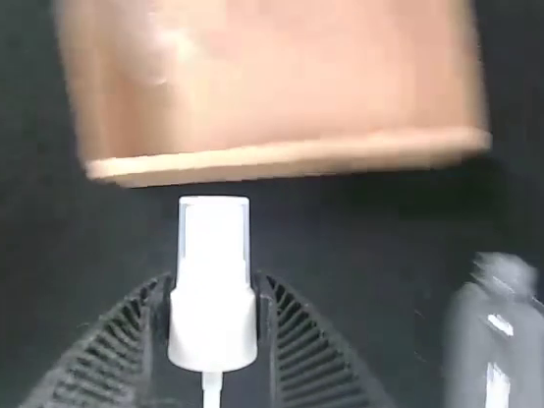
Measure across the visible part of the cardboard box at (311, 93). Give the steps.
Actual size ~ 21.0 cm
Edge pixels: (68, 93), (484, 93)
Size in the image = 484 - 68 = 416 px
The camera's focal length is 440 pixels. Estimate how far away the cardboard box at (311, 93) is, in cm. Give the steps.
Depth = focal length * actual size / size in the image = 440 * 21.0 / 416 = 22.2 cm
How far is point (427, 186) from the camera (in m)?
0.225
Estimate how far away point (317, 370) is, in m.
0.095
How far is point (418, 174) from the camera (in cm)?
22.5
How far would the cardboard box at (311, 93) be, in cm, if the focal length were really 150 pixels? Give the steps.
Depth = focal length * actual size / size in the image = 150 * 21.0 / 416 = 7.6 cm
